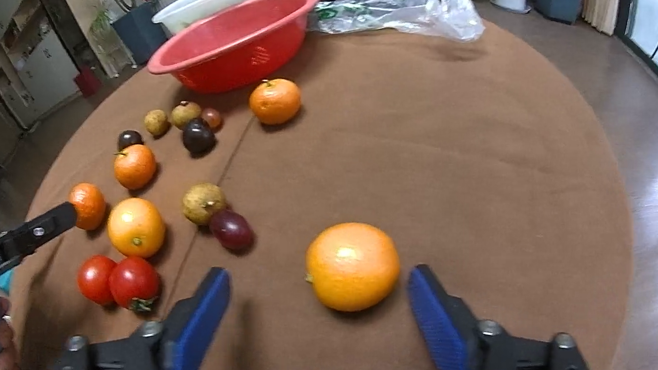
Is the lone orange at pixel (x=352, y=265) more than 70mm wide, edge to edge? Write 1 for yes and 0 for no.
0
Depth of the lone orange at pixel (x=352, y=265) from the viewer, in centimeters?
10.2cm
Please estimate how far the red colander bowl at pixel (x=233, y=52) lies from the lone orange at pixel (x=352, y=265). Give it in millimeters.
194mm
